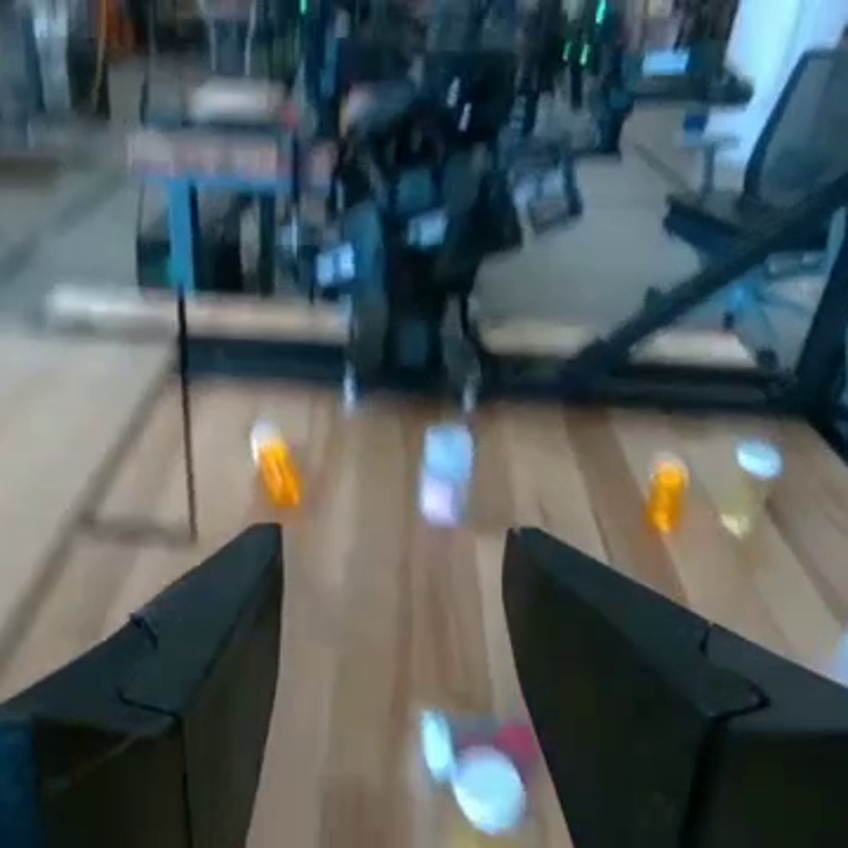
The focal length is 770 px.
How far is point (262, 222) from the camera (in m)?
2.545
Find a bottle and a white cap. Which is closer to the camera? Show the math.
Bottle: pixel (670, 472), depth ≈ 56.7 cm
White cap: pixel (486, 778), depth ≈ 30.7 cm
Comparison: 30.7 < 56.7
Closer: white cap
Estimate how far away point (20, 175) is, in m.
4.499
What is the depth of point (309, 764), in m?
0.379
